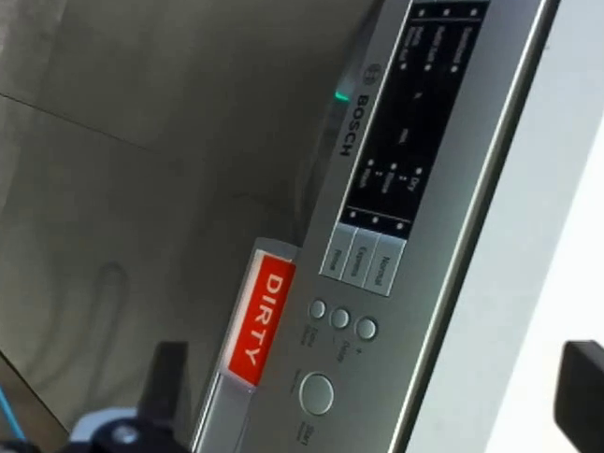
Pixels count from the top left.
Quick one: in the image, is the dark display right of the big round button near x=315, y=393 or left of it?

right

In the photo, compared with the dark display, is the big round button down or up?

down

